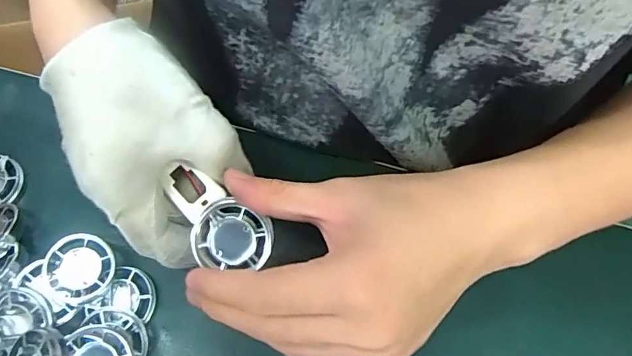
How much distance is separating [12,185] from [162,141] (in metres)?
0.138

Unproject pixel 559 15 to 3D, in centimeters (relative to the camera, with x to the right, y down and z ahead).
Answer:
(9.7, -6.6, 20.8)

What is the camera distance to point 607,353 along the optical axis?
11.22 inches

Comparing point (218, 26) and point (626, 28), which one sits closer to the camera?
point (626, 28)

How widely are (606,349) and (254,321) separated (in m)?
0.199

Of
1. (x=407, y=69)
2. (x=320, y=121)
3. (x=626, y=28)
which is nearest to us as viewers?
(x=626, y=28)

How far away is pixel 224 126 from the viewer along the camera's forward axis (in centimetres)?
23.7

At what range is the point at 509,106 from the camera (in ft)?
0.951

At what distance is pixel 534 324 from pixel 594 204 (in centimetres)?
7.6

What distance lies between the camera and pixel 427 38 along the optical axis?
0.812ft

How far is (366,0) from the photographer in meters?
0.223

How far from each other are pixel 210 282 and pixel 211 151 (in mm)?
63

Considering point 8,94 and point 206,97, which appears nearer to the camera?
point 206,97

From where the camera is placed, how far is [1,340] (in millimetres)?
235

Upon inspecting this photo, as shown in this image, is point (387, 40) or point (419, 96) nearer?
point (387, 40)

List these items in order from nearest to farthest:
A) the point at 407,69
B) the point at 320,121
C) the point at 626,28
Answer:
1. the point at 626,28
2. the point at 407,69
3. the point at 320,121

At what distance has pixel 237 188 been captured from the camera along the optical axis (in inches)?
9.28

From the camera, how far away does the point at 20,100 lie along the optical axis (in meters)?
0.321

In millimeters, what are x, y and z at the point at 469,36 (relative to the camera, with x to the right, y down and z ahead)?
(71, -68, 239)

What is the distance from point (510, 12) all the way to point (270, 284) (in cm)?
15.1

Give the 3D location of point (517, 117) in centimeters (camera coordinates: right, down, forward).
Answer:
(11.4, -3.5, 29.5)

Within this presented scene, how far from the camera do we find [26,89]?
325mm

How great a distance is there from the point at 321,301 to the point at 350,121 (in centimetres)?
12.8
